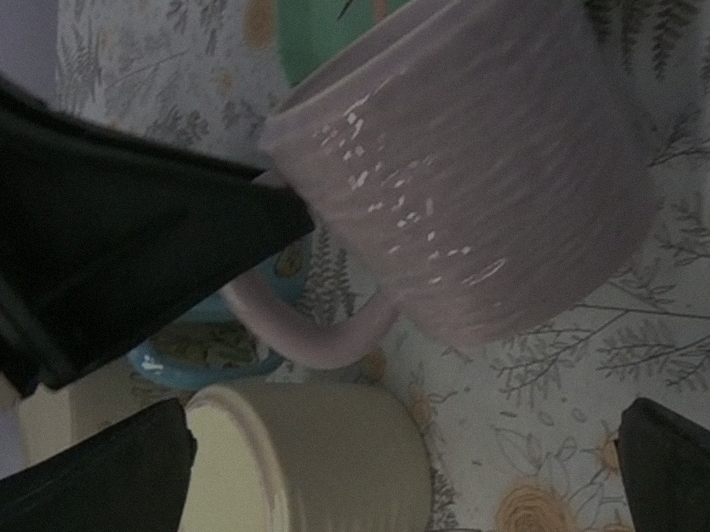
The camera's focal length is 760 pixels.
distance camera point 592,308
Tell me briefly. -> 0.270 metres or so.
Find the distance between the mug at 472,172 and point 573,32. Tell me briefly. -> Best guess: 0.043 metres.
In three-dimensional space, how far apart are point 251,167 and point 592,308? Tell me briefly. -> About 0.131 metres, straight-line.
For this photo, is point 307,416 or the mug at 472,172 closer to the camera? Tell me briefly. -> The mug at 472,172 is nearer the lens.
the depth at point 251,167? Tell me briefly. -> Around 0.239 metres.
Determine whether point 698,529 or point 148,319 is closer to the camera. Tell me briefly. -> Point 698,529 is nearer.
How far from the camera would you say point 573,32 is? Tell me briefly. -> The camera is 0.186 metres from point 573,32.
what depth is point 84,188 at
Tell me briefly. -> Maybe 0.205 metres.
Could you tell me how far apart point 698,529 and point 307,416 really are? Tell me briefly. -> 0.222 metres or so.
